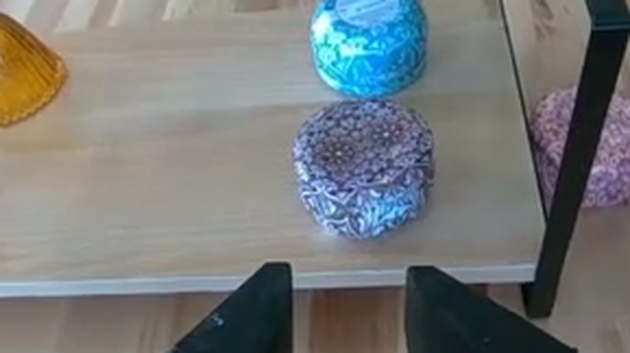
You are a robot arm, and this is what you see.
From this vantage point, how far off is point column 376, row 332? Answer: 350mm, roughly.
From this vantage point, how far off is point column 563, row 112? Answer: 374mm, roughly.
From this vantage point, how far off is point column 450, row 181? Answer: 344mm, roughly.
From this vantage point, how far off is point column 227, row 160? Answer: 370mm, roughly.
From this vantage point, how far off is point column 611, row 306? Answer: 343mm, roughly.
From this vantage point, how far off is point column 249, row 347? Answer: 77mm, roughly.
